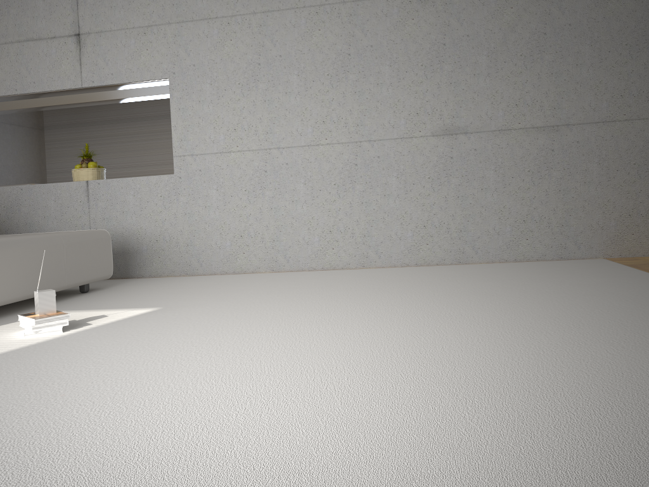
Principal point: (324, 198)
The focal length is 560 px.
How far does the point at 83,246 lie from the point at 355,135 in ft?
8.36

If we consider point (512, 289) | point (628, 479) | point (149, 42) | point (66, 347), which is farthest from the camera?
point (149, 42)

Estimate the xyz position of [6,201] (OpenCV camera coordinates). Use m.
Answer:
(-3.32, 0.03, 5.85)

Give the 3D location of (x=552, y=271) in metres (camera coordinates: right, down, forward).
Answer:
(1.75, 0.56, 4.30)

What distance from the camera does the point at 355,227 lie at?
5.25m

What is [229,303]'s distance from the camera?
372 centimetres

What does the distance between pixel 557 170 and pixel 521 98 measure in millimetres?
716

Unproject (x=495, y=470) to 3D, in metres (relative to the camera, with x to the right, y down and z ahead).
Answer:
(0.38, 0.60, 1.24)

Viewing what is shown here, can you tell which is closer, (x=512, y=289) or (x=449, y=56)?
(x=512, y=289)

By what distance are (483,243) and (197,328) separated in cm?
298

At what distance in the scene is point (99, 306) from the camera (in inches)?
155

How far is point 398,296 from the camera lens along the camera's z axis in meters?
3.59

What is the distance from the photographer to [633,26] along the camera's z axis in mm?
4850

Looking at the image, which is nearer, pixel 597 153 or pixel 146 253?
pixel 597 153

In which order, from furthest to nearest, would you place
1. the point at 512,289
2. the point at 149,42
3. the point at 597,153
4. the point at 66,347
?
the point at 149,42
the point at 597,153
the point at 512,289
the point at 66,347

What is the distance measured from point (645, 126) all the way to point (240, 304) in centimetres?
375

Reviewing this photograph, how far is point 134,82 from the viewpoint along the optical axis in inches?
221

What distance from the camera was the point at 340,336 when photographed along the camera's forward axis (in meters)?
2.60

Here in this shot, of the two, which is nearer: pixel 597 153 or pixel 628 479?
pixel 628 479

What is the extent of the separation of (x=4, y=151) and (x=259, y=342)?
849 cm

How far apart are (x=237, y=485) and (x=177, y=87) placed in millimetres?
4805

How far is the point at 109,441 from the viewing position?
154cm

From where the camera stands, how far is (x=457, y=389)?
5.86ft
